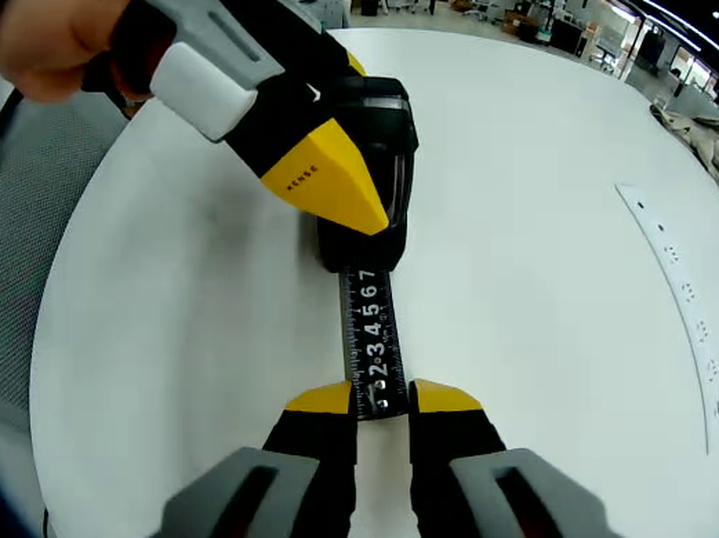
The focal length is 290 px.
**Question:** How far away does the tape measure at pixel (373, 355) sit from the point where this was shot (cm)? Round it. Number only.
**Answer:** 12

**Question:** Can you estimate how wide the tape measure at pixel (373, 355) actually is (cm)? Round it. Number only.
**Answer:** 2

